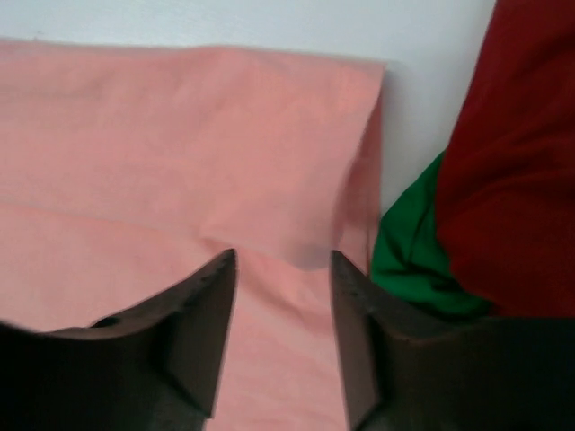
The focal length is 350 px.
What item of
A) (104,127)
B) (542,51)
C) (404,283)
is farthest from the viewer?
(104,127)

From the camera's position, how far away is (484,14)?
0.726ft

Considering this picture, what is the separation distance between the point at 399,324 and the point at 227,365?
24.0 cm

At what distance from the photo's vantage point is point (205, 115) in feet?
0.801

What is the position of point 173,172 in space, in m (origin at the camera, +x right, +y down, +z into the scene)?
(-0.086, -0.029, 0.252)

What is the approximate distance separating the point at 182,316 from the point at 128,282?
216 mm

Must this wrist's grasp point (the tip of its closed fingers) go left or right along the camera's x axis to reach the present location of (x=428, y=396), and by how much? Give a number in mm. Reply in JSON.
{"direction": "right", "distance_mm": 24}

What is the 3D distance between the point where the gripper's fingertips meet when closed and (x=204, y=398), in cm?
6.3

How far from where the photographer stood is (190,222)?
257 mm

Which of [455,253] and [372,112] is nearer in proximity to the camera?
[455,253]

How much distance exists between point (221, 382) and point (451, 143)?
0.810 ft

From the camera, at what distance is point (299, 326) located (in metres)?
0.268

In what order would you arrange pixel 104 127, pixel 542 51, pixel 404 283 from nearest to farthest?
pixel 542 51
pixel 404 283
pixel 104 127

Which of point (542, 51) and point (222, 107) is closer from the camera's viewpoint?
point (542, 51)

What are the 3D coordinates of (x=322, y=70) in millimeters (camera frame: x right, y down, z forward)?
(18, -95, 234)

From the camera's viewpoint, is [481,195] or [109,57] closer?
[481,195]

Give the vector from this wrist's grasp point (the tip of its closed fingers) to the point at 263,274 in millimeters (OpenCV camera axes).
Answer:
(-18, 26, 113)

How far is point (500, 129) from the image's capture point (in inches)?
7.55

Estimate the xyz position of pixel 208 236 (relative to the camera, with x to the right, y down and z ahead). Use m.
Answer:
(-0.063, 0.017, 0.259)

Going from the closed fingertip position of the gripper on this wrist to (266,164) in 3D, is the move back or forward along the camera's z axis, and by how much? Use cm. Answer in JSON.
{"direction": "forward", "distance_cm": 9.8}

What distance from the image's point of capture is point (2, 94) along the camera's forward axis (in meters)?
0.251

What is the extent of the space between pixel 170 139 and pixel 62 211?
3.99 inches

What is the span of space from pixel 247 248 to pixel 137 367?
7.89 inches

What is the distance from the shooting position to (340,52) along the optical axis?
0.760 ft

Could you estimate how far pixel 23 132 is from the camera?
0.835ft

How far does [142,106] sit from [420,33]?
194mm

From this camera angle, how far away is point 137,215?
259mm
